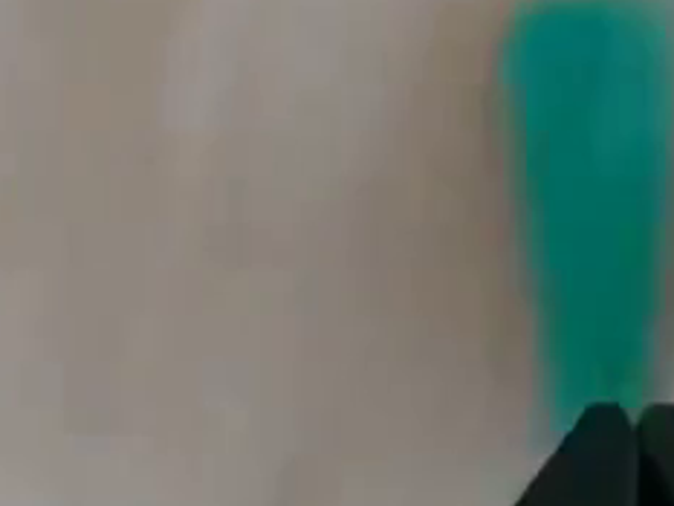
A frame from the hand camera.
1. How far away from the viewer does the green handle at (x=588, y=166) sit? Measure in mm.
124 mm.
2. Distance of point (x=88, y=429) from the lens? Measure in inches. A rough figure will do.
6 in.
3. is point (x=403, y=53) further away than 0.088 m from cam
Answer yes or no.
Yes.
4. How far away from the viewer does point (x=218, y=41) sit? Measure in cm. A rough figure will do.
13 cm.
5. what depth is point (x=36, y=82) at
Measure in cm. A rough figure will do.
14 cm.
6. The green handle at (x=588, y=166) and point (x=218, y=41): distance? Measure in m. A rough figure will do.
0.05 m.
